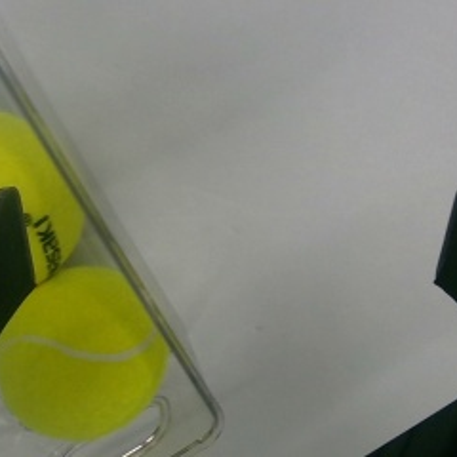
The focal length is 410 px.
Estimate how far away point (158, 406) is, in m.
0.22
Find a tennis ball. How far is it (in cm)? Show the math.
Location: (80, 351)
Edge pixels: (6, 405), (146, 312)
Apparent size = sqrt((146 - 6)^2 + (405 - 312)^2) = 168 px
Actual size: about 5.6 cm
Depth = focal length * actual size / apparent size = 410 * 5.6 / 168 = 13.7 cm
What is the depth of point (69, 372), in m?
0.14
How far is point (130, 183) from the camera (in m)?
0.20
